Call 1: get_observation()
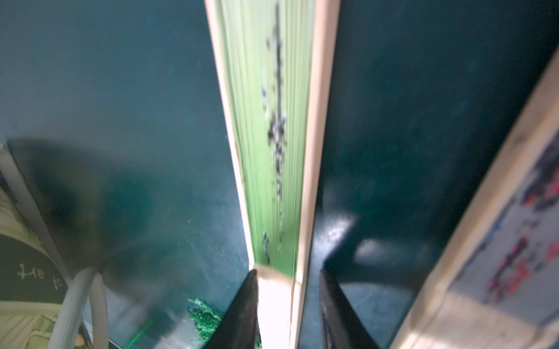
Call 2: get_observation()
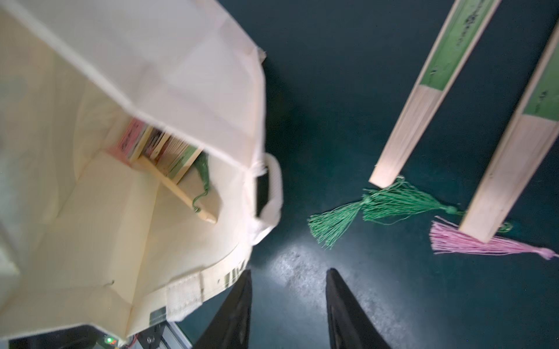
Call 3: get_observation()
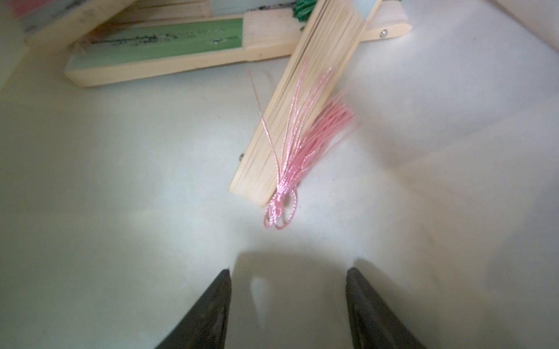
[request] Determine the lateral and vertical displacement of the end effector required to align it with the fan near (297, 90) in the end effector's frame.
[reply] Move 8 millimetres right and 77 millimetres up to align with the fan near (297, 90).
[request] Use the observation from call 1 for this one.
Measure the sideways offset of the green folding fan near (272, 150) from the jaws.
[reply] I'd say 4 millimetres left.
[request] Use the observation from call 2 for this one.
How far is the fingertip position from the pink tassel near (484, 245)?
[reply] Distance is 195 millimetres.
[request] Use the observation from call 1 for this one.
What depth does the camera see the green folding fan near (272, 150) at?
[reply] It's 71 millimetres away.
